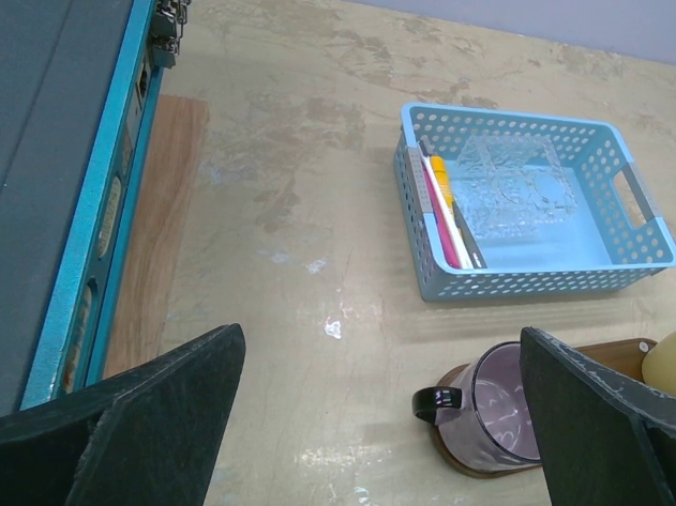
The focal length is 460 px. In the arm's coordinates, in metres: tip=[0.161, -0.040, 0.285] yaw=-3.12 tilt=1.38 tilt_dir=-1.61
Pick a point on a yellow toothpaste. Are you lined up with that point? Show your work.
Yellow toothpaste: at (439, 170)
Spot straight below the gripper: (303, 454)
Offset right in the image ≈ 0.122 m
Offset up in the image ≈ 0.309 m
Image right, in the arm's axes = (cos(yaw), sin(yaw)) = (cos(-3.12), sin(-3.12)) = (-1.000, -0.022)
Image up, in the arm's axes = (-sin(yaw), cos(yaw)) = (0.022, -1.000)
Move = offset right × image right + offset up × image up = 0.122 × (-1.000, -0.022) + 0.309 × (0.022, -1.000) = (-0.115, -0.312) m
New position = tip + move = (0.161, -0.040) + (-0.115, -0.312) = (0.046, -0.352) m
Distance to move = √((-0.115)² + (-0.312)²) = 0.333 m
Lined up (within 0.02 m)? 0.333 ≥ 0.02, so no
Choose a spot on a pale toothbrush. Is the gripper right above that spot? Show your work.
Pale toothbrush: at (453, 231)
Spot straight below the gripper: (303, 454)
Offset right in the image ≈ 0.136 m
Offset up in the image ≈ 0.229 m
Image right, in the arm's axes = (cos(yaw), sin(yaw)) = (cos(-3.12), sin(-3.12)) = (-1.000, -0.022)
Image up, in the arm's axes = (-sin(yaw), cos(yaw)) = (0.022, -1.000)
Move = offset right × image right + offset up × image up = 0.136 × (-1.000, -0.022) + 0.229 × (0.022, -1.000) = (-0.131, -0.232) m
New position = tip + move = (0.161, -0.040) + (-0.131, -0.232) = (0.030, -0.272) m
Distance to move = √((-0.131)² + (-0.232)²) = 0.266 m
Lined up (within 0.02 m)? 0.266 ≥ 0.02, so no
